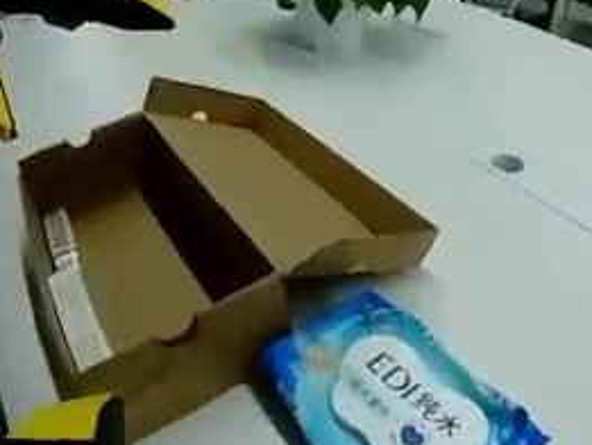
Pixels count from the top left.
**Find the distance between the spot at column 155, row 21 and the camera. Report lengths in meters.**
Close to 0.285 meters.

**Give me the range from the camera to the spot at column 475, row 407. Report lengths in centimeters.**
27.8 centimeters, roughly.

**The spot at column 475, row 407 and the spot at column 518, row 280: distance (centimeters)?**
Roughly 16.5 centimeters.

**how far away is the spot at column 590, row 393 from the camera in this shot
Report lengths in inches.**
Around 11.8 inches.

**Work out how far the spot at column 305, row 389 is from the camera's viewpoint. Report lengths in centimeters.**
It's about 29.8 centimeters away.

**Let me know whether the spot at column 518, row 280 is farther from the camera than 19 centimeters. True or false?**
true

